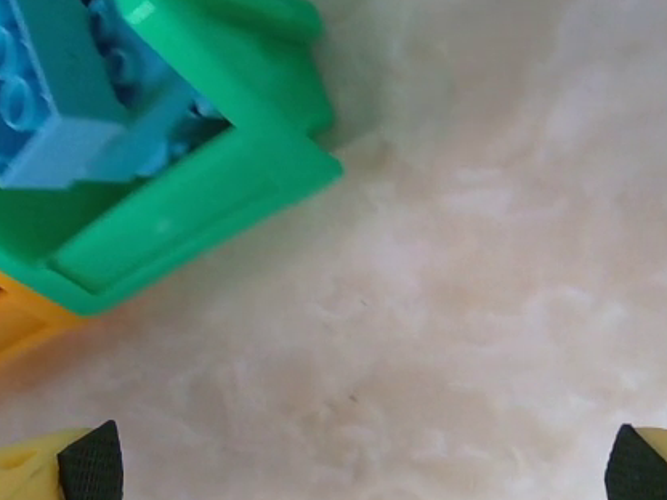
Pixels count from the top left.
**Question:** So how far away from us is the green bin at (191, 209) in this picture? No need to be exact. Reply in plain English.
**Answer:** The distance between the lens and the green bin at (191, 209) is 187 mm.

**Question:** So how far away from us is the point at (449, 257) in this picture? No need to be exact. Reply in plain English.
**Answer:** The distance between the lens and the point at (449, 257) is 182 mm.

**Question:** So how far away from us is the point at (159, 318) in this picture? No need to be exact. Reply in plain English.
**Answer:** The distance between the lens and the point at (159, 318) is 259 mm.

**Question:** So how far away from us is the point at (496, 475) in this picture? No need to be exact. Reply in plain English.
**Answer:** The distance between the lens and the point at (496, 475) is 178 mm.

